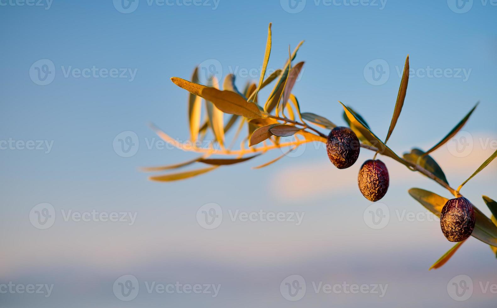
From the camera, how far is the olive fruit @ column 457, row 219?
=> 244 mm
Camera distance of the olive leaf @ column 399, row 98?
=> 245 mm
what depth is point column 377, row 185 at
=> 259 mm
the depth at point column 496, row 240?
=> 267 mm
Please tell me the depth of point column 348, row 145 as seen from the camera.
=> 252 mm
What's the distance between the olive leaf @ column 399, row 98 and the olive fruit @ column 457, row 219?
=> 63 mm
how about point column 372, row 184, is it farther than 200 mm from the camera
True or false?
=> true
